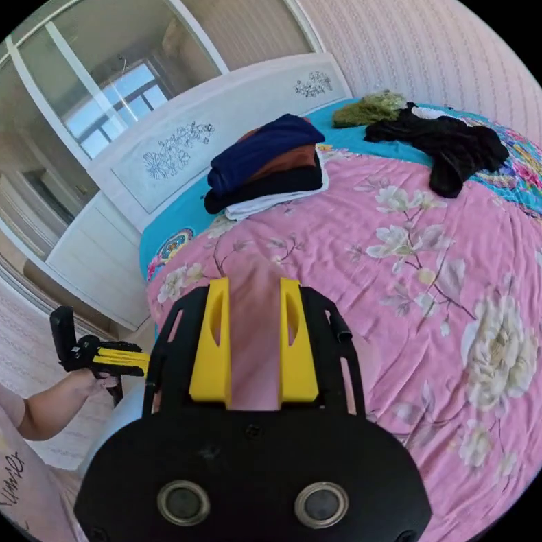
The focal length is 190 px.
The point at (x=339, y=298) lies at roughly 28.5cm from the camera.
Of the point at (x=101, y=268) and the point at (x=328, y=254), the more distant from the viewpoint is the point at (x=101, y=268).
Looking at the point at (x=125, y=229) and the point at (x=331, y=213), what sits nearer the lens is the point at (x=331, y=213).
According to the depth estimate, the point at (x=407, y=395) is 17.1cm from the camera.
